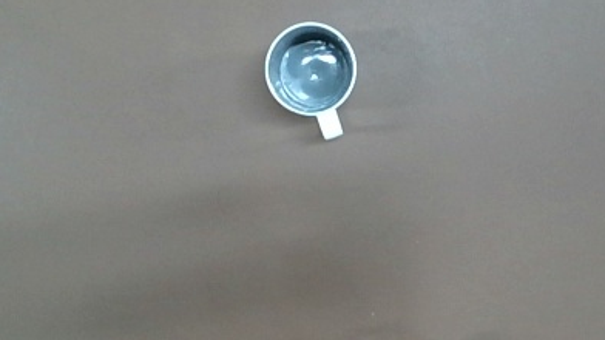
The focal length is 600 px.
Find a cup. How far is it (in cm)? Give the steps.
Pixel: (310, 67)
Edges: (299, 113), (322, 23)
Size in the image = sqrt((322 - 299)^2 + (113 - 23)^2) = 93 px
True size ≈ 8.7 cm
Distance from the camera = focal length * true size / size in the image = 600 * 8.7 / 93 = 56.1 cm
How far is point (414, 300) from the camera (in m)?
0.658
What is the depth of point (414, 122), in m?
0.633
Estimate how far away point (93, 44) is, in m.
0.621
